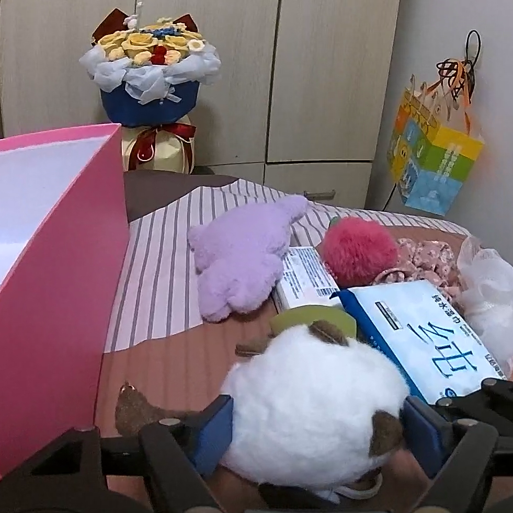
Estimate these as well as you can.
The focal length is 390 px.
Please tell me the depth of the pink box at pixel 10,234 as seen from the camera. [inches] Number only.
Answer:
10.9
Determine the distance from the red pom-pom at pixel 355,250 to the pink box at pixel 10,234. [inches] Number only.
Answer:
12.3
How much jaw opening does the red pom-pom at pixel 355,250 require? [inches] Number only.
Answer:
2.0
Guess how far the purple plush at pixel 239,250 is from the lens. [inches] Number only.
Answer:
10.1
